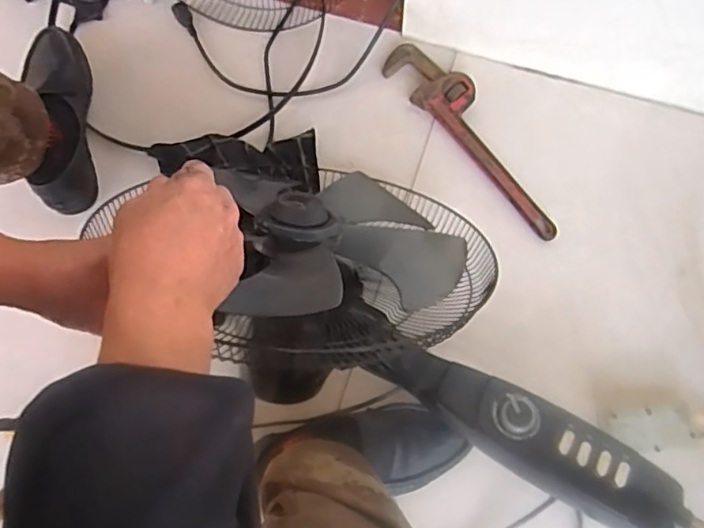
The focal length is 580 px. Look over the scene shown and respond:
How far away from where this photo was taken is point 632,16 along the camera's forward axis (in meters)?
0.706

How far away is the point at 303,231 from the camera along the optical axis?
0.568 m

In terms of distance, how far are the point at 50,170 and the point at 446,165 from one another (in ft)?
1.661

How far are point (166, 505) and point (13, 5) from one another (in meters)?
0.935

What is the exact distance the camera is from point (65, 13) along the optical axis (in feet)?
2.908

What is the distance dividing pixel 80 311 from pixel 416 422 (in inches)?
15.77

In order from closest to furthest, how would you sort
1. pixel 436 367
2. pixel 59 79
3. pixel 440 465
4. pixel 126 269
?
pixel 126 269 → pixel 436 367 → pixel 440 465 → pixel 59 79

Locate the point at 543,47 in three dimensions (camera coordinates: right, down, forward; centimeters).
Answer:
(26.1, -29.6, 79.5)

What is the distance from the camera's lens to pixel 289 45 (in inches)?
33.25

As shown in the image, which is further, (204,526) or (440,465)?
(440,465)

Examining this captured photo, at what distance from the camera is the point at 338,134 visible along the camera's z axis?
33.11 inches

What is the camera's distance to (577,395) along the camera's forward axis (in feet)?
2.405

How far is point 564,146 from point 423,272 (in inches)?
13.82

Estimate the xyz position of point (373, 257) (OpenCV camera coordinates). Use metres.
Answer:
(0.022, -0.007, 0.598)

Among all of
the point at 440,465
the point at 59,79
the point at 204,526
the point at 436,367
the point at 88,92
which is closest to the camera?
the point at 204,526

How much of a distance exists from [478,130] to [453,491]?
0.474 m

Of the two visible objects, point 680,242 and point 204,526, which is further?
point 680,242

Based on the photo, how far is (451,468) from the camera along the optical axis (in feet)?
2.260

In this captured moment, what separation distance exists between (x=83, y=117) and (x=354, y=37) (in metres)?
0.403

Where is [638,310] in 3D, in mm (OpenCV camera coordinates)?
(362, 58, 735)

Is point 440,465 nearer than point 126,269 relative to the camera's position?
No

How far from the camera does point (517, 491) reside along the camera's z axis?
0.667 metres

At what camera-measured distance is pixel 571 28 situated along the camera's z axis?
75.1cm
